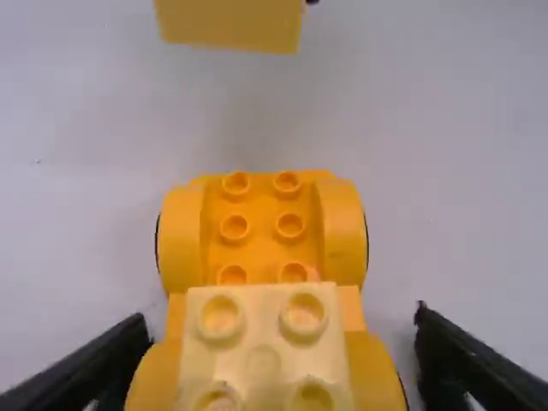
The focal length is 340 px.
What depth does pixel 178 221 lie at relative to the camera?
0.09m

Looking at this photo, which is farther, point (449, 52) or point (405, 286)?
point (449, 52)

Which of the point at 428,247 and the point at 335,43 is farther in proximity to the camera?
the point at 335,43

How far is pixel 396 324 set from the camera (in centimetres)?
10.7

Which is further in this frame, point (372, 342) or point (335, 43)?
point (335, 43)

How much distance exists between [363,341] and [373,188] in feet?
0.26

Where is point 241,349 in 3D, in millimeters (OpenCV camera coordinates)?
(-8, 27, 63)

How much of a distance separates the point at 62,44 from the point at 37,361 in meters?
0.19

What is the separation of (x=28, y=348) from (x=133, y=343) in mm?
45

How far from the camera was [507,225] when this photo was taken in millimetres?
128

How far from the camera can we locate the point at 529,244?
124mm

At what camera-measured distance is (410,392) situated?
9.6 centimetres

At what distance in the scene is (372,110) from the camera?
0.17 metres

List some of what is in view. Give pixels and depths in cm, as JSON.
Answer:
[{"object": "pale yellow block", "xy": [263, 342], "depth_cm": 6.4}]

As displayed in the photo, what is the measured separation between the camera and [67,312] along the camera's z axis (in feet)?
0.36

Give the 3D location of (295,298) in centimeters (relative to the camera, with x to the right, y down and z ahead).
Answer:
(0.3, 1.8, 6.9)

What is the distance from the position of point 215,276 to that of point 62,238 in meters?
0.07

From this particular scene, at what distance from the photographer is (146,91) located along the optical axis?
0.571 feet
